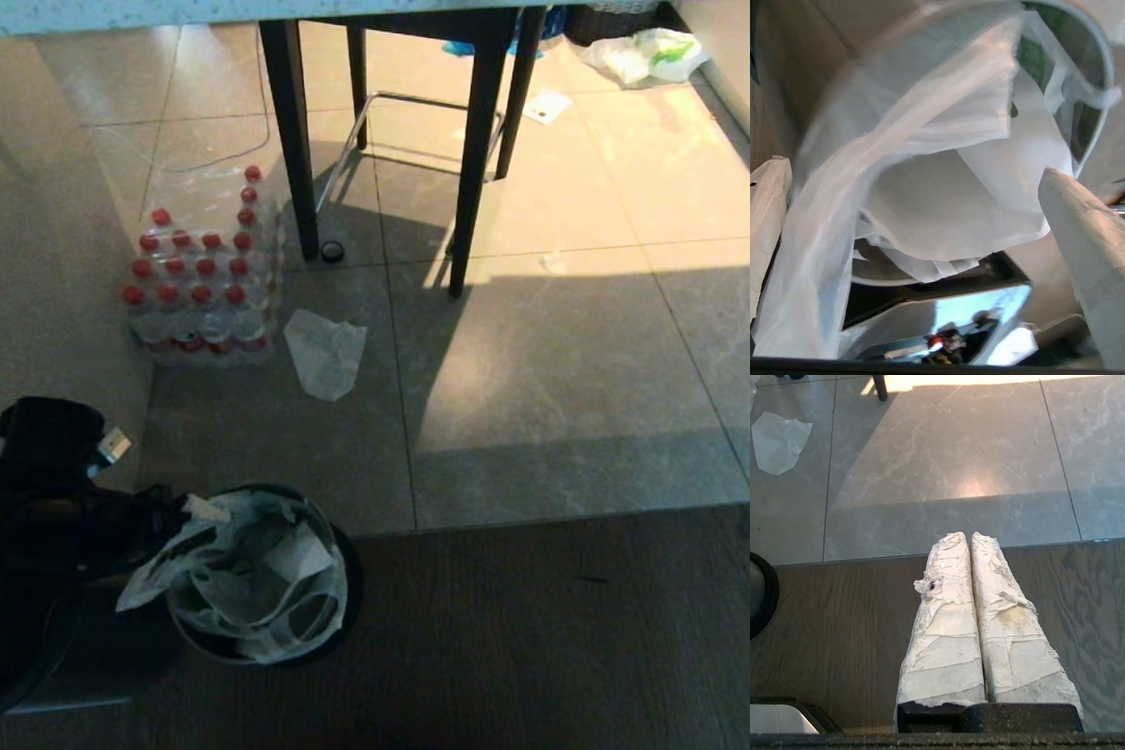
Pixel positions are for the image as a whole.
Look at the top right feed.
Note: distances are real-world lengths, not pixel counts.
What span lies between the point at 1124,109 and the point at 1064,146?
28.64 inches

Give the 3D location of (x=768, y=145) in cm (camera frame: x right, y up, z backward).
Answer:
(-24.4, 6.1, -45.9)

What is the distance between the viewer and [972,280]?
475 mm

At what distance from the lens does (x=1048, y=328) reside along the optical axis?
5.768ft

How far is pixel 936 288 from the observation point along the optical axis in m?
0.430

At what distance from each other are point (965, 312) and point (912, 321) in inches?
3.67

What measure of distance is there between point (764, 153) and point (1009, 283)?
403 millimetres

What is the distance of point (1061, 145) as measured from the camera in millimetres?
240

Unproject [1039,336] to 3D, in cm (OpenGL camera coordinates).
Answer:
(50.2, -75.1, -178.6)

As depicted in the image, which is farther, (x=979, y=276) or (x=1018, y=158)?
(x=979, y=276)

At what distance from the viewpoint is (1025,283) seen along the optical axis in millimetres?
526

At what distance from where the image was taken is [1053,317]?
1.703m

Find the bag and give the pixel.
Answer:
(925, 156)

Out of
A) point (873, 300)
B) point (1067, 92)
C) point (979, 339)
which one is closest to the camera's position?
point (1067, 92)

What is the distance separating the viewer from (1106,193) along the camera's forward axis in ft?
3.509

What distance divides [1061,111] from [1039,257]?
3.212ft

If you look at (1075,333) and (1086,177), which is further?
(1075,333)

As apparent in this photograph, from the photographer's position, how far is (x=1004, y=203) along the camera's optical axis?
245mm
